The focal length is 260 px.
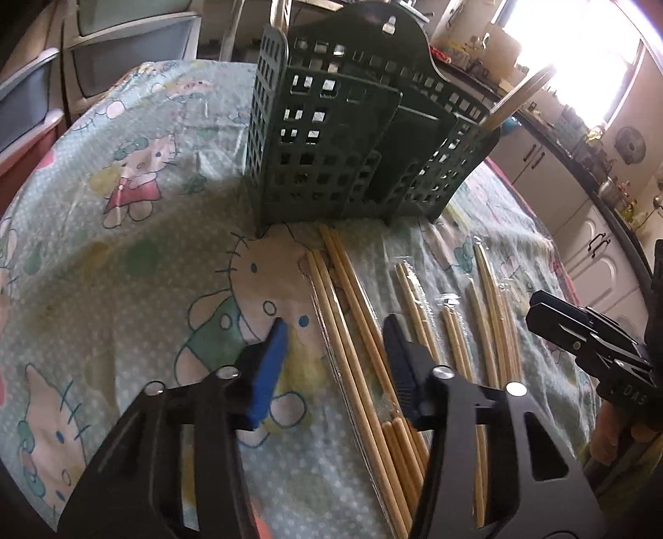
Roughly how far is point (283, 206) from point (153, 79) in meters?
0.376

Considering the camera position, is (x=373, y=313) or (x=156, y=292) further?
(x=373, y=313)

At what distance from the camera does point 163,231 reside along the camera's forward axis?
134mm

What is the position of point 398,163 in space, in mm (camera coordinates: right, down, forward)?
(45, -68, 159)

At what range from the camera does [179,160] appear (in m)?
0.173

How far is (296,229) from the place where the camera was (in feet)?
0.555

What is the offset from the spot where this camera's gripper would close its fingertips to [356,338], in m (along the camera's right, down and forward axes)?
(0.015, 0.007, 0.008)

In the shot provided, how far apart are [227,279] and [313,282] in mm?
50

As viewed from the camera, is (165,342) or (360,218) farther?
(360,218)

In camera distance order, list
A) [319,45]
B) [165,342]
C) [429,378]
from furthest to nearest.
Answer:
[319,45]
[165,342]
[429,378]

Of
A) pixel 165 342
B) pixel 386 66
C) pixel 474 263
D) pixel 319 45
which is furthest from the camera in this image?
pixel 474 263

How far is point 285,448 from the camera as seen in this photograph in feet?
0.305

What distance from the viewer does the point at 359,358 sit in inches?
5.21

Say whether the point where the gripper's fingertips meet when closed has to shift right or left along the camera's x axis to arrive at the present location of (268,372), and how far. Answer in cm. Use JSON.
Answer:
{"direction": "left", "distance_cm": 2.2}

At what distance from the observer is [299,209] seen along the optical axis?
0.537 feet

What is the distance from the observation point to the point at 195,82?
11.07 inches

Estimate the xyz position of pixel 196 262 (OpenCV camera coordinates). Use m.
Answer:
(-0.076, -0.001, 0.131)

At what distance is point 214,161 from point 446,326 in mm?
220

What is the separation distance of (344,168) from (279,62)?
0.075m

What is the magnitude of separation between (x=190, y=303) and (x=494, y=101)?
60.30 inches

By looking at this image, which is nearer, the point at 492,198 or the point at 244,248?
the point at 244,248

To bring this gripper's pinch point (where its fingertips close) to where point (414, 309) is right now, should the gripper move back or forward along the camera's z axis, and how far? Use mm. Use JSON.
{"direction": "forward", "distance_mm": 28}

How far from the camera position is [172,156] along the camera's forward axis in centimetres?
17.4

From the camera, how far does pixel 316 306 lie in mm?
142

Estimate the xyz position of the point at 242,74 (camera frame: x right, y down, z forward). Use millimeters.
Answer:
(-156, -335, 340)

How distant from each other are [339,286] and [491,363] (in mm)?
129

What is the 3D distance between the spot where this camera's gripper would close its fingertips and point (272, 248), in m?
0.061
